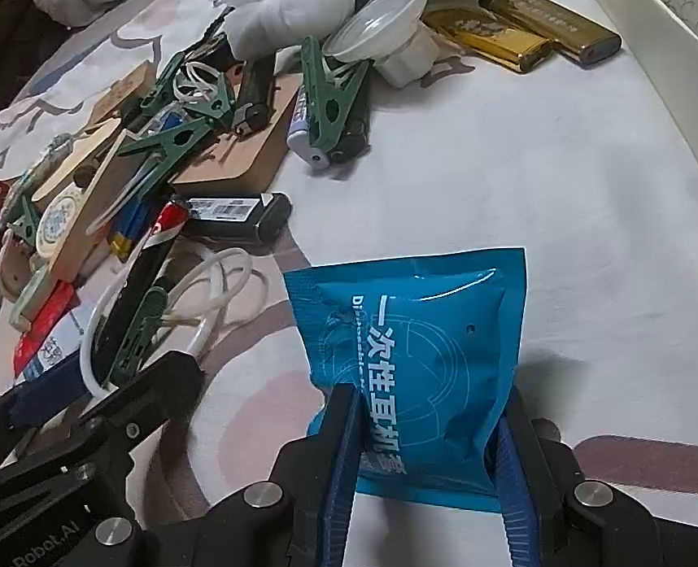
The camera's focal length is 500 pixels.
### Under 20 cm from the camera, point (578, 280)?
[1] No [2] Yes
[2]

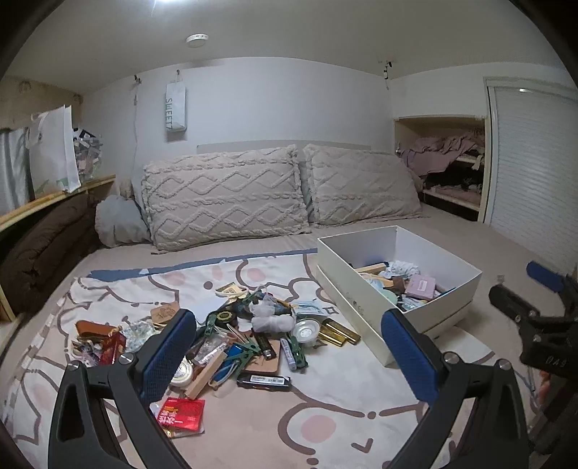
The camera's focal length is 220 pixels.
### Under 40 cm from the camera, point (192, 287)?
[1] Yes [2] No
[2]

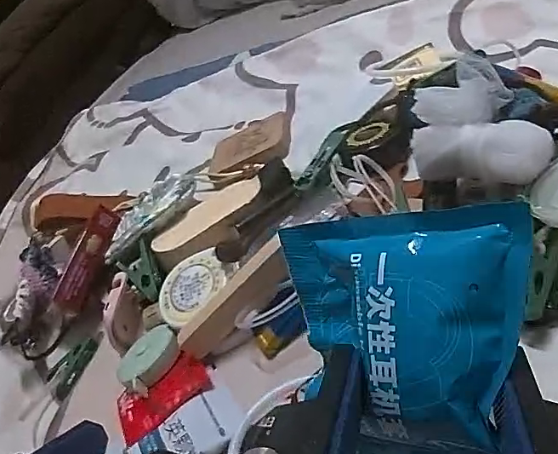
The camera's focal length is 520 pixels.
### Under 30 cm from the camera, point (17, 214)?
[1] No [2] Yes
[1]

